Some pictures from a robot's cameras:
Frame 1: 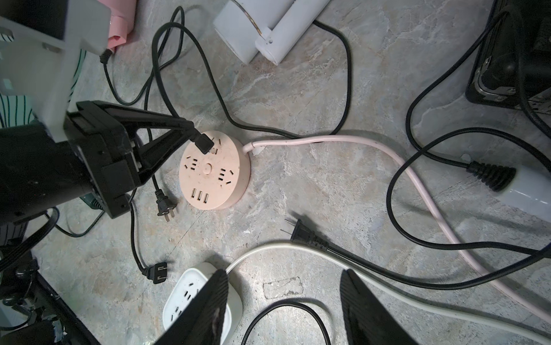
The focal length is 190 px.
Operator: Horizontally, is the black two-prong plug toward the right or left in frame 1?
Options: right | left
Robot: left
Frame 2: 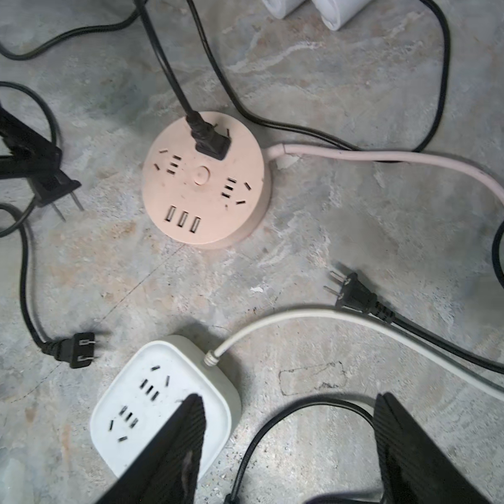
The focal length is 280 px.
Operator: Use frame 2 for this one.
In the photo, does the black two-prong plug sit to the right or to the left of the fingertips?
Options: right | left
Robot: right
